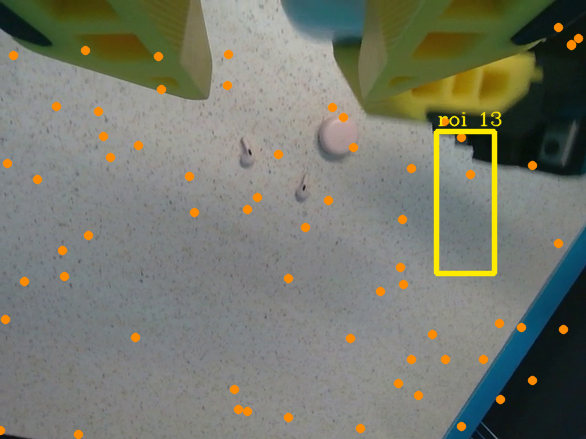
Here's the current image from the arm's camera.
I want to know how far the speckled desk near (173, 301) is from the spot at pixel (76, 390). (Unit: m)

Roughly 0.170 m

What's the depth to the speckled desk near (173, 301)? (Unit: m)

Roughly 0.457 m

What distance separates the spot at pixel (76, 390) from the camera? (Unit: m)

Roughly 0.455 m

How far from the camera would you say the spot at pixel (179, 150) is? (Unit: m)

Roughly 0.412 m

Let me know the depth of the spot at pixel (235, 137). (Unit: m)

Roughly 0.424 m

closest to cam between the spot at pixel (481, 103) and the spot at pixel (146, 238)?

The spot at pixel (481, 103)

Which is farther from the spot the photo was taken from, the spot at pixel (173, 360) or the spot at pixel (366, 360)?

The spot at pixel (366, 360)

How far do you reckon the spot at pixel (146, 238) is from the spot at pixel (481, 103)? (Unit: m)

Roughly 0.395 m

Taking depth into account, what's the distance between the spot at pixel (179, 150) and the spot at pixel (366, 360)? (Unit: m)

Roughly 0.419 m

